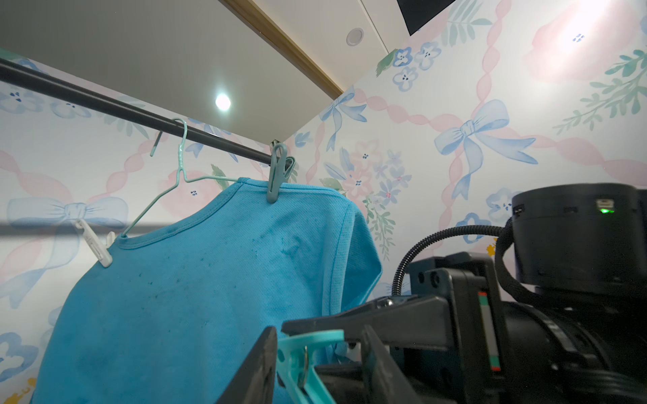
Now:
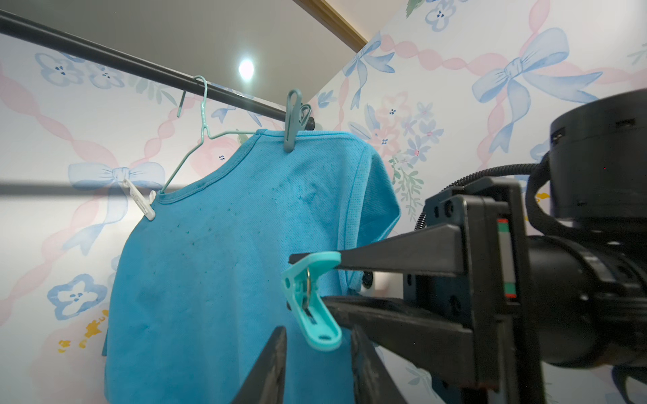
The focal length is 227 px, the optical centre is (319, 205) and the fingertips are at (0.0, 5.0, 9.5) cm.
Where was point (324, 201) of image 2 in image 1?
[307, 256]
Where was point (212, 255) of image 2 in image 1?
[178, 311]
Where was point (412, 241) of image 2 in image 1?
[405, 313]
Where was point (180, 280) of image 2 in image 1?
[136, 340]
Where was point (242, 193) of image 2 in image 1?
[218, 242]
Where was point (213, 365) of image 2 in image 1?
out of view
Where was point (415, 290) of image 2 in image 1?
[403, 355]
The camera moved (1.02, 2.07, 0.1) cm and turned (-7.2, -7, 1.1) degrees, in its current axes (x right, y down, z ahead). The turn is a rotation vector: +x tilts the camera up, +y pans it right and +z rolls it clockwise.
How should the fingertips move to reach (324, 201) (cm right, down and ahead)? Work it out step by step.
Match in image 1: (307, 256)
Lens distortion: small, but non-square pixels can throw off triangulation
Depth ≈ 23.5 cm
Right of the camera = (x - centre x) · depth / focal length = (324 - 319) · 23.5 / 227 = 0.5 cm
Down from the camera = (y - centre y) · depth / focal length = (201 - 205) · 23.5 / 227 = -0.4 cm
From the fingertips = (right, down, depth) - fingertips = (0.5, -0.4, 23.5) - (0.0, 5.0, 9.5) = (0.5, -5.4, 14.0) cm
If I closed now, would that point be between the fingertips? no
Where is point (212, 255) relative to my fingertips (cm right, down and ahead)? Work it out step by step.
Match in image 1: (178, 311)
Lens distortion: small, but non-square pixels can throw off triangulation
Depth ≈ 27.0 cm
Right of the camera ≈ -12.7 cm
Down from the camera ≈ 5.6 cm
From the fingertips = (right, down, depth) - fingertips = (-12.7, 5.6, 27.0) - (0.0, 5.0, 9.5) = (-12.7, 0.6, 17.5) cm
If I closed now, would that point be between the fingertips? no
